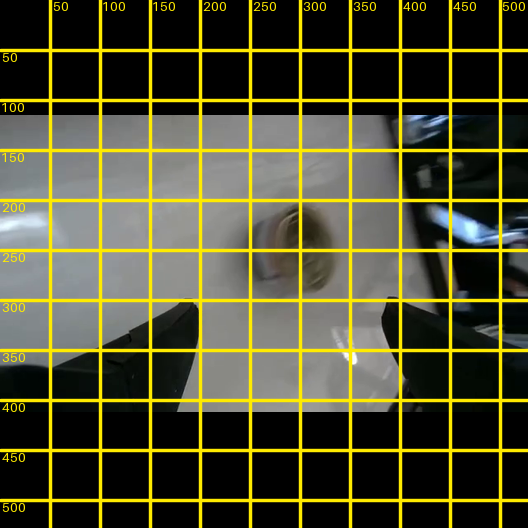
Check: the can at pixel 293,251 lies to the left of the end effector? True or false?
false
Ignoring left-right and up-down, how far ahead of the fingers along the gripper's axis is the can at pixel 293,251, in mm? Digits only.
167
